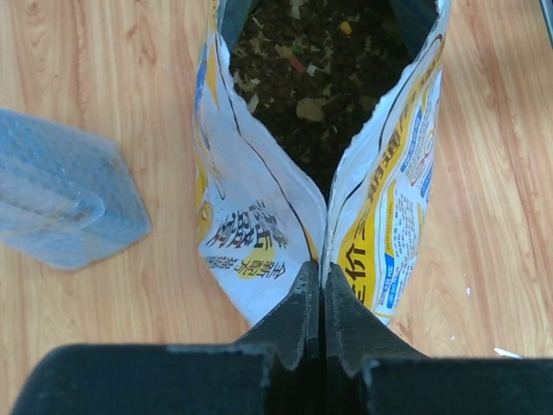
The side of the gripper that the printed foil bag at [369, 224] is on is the right.
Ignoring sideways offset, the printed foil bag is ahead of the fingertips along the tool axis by 26 mm.
